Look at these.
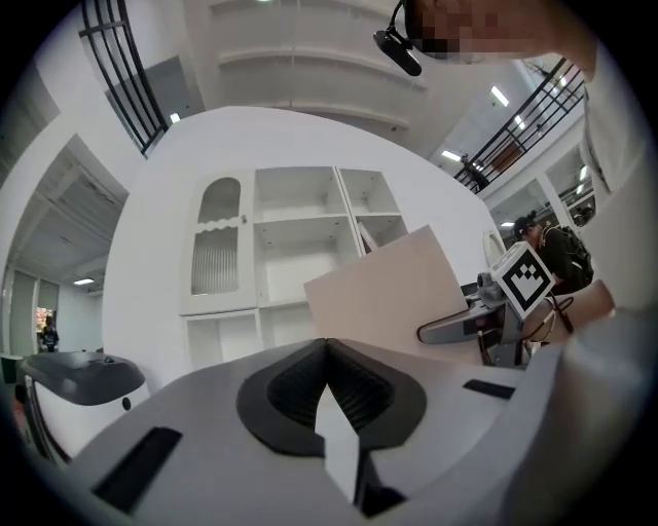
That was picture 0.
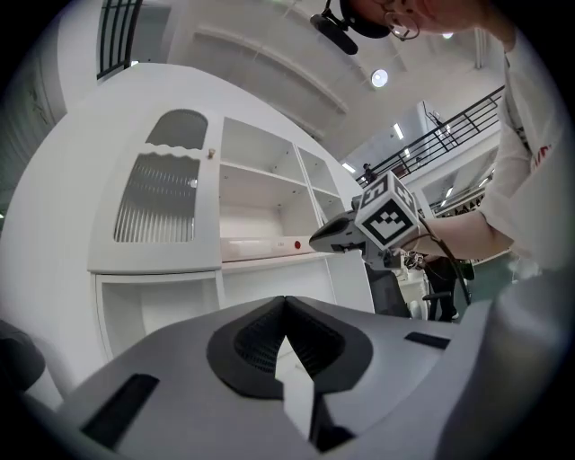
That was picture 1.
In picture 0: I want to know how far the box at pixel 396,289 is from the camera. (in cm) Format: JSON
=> {"estimate_cm": 20.4}
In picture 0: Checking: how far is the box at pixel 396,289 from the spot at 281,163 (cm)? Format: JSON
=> {"estimate_cm": 111.9}
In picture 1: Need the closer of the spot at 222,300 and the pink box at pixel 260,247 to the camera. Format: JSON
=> {"estimate": "spot at 222,300"}
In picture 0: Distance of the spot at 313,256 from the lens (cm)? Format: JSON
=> {"estimate_cm": 78.6}
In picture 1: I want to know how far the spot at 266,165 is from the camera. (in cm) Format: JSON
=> {"estimate_cm": 78.8}
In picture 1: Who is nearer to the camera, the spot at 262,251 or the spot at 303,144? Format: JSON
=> {"estimate": "spot at 262,251"}
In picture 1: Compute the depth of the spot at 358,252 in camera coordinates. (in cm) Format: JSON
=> {"estimate_cm": 68.4}
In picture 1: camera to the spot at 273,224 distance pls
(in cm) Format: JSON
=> {"estimate_cm": 69.7}
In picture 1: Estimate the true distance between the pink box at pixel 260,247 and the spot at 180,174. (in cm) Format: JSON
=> {"estimate_cm": 28.4}
